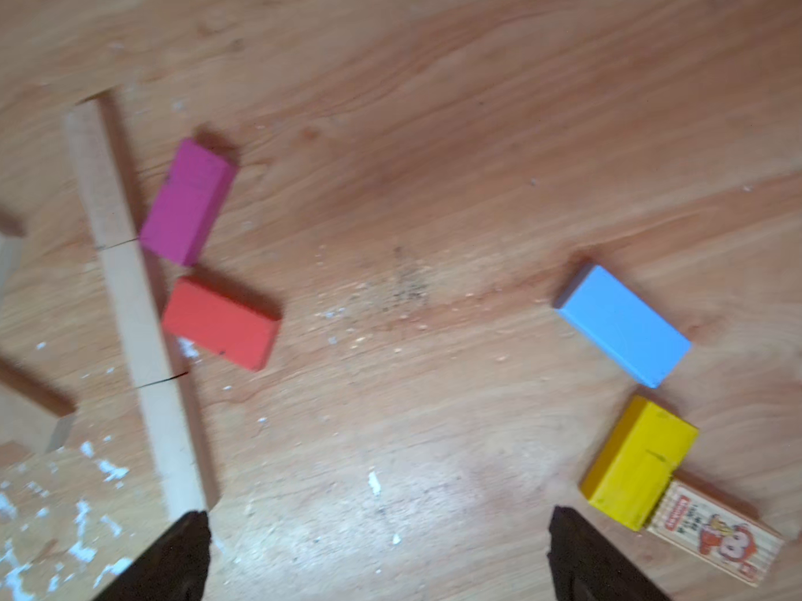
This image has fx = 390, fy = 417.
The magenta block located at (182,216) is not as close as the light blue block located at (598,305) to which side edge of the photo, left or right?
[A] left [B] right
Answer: B
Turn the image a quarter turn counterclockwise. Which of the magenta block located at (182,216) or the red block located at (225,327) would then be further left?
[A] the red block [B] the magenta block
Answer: B
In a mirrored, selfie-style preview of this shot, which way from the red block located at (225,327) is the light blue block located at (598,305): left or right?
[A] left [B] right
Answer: A
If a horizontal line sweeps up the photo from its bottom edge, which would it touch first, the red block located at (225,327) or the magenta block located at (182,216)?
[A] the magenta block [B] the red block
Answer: B
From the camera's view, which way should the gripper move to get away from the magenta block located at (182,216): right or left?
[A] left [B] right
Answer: B
